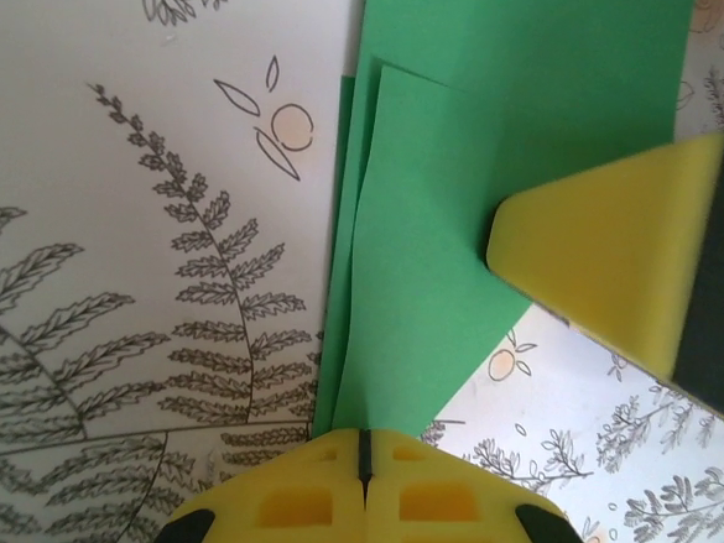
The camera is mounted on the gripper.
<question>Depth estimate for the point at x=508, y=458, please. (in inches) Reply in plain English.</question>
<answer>In this image, the depth of the point at x=508, y=458 is roughly 4.8 in.</answer>
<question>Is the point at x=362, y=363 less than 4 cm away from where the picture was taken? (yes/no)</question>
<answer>No.</answer>
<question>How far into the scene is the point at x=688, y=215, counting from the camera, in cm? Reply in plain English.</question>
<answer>The point at x=688, y=215 lies at roughly 6.7 cm from the camera.</answer>
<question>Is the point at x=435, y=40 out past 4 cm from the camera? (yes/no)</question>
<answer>Yes.</answer>
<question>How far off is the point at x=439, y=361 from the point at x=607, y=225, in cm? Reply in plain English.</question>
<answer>The estimated distance from the point at x=439, y=361 to the point at x=607, y=225 is 4.3 cm.</answer>
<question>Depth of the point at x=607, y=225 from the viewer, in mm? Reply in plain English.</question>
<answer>The point at x=607, y=225 sits 76 mm from the camera.</answer>
